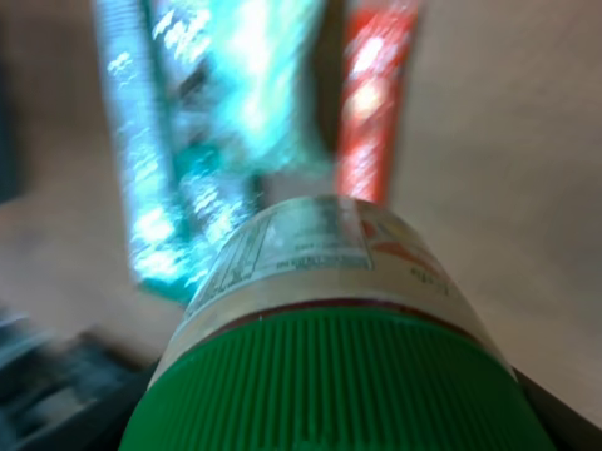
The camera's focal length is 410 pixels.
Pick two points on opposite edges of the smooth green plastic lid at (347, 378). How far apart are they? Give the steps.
Actual size ~ 6.0 cm
Endpoints: (159, 378), (512, 378)
Size in the image = 512 - 159 = 353 px
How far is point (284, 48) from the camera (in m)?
0.226
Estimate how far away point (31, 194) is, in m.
0.457
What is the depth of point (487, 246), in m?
0.246
